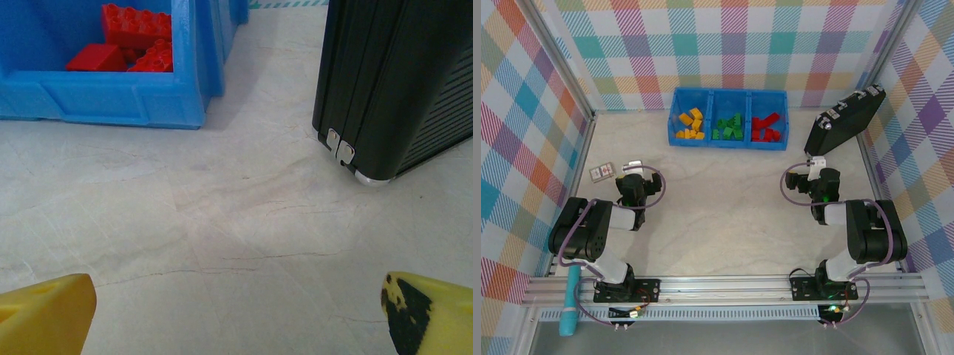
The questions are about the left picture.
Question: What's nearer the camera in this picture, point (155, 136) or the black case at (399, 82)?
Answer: Of the black case at (399, 82) and point (155, 136), the one nearer the lens is the black case at (399, 82).

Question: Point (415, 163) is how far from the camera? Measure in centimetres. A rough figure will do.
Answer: The distance between the lens and point (415, 163) is 17 centimetres.

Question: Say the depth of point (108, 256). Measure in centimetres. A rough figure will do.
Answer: The estimated depth of point (108, 256) from the camera is 17 centimetres.

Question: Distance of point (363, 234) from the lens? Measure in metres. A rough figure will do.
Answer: Relative to the camera, point (363, 234) sits at a depth of 0.16 metres.

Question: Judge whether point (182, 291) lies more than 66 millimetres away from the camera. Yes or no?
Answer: yes

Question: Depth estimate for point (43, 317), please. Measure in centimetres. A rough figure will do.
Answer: Point (43, 317) has a depth from the camera of 7 centimetres.

